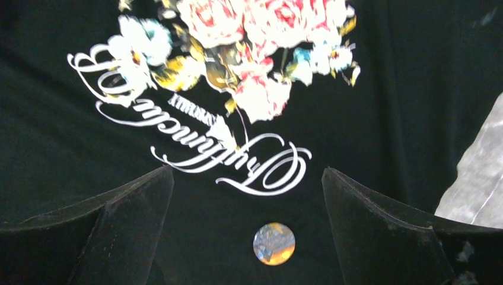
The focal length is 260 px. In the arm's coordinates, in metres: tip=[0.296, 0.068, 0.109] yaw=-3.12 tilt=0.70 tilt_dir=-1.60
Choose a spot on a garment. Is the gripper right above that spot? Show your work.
Garment: pixel (387, 129)
Where the gripper would land: (246, 143)
Error right in the picture ~ 0.140 m
Error up in the picture ~ 0.012 m
Picture right, in the arm's axes = (cos(yaw), sin(yaw)) = (cos(-3.12), sin(-3.12)) = (-1.000, -0.022)
Picture up, in the arm's axes = (-sin(yaw), cos(yaw)) = (0.022, -1.000)
Move = error right * picture right + error up * picture up = 0.140 * (-1.000, -0.022) + 0.012 * (0.022, -1.000) = (-0.140, -0.015) m
Goal = tip + move = (0.296, 0.068) + (-0.140, -0.015) = (0.156, 0.053) m
Length of the move = sqrt((-0.140)**2 + (-0.015)**2) = 0.141 m
Lined up (within 0.02 m)? 0.141 >= 0.02, so no
